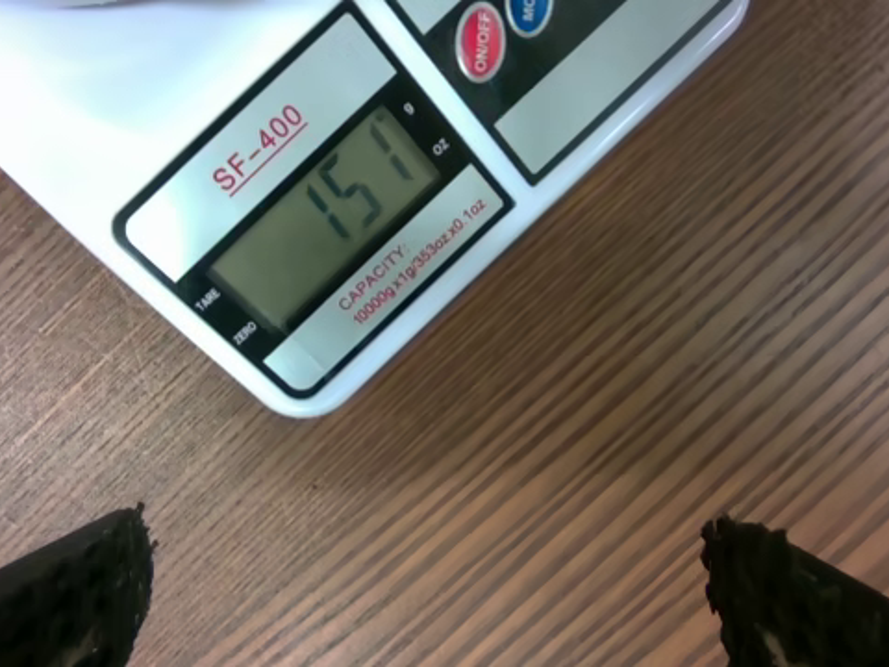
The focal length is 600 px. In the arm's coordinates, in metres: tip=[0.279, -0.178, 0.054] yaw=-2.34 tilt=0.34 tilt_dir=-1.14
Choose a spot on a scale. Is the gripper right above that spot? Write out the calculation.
Scale: pixel (313, 204)
Going straight down, the gripper lands at: (409, 424)
Gap right in the picture ≈ -0.022 m
Gap up in the picture ≈ 0.056 m
Picture right, in the arm's axes = (cos(yaw), sin(yaw)) = (cos(-2.34), sin(-2.34)) = (-0.696, -0.718)
Picture up, in the arm's axes = (-sin(yaw), cos(yaw)) = (0.718, -0.696)
Move = gap right × picture right + gap up × picture up = -0.022 × (-0.696, -0.718) + 0.056 × (0.718, -0.696) = (0.056, -0.023) m
Goal = tip + move = (0.279, -0.178) + (0.056, -0.023) = (0.335, -0.201) m
Distance to move = √(0.056² + (-0.023)²) = 0.061 m
Lined up (within 0.02 m)? 0.061 ≥ 0.02, so no
